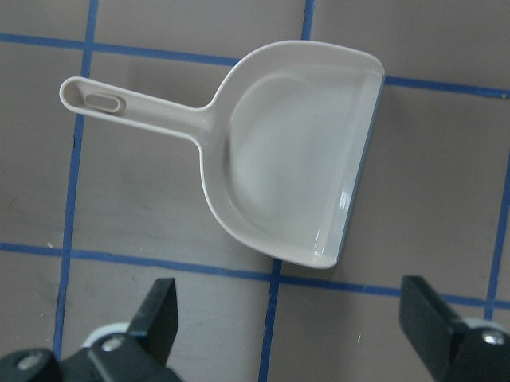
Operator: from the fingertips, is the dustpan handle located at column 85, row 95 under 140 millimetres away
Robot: no
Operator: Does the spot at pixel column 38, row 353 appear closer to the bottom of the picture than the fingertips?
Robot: yes
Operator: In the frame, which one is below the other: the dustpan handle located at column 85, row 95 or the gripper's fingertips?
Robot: the gripper's fingertips
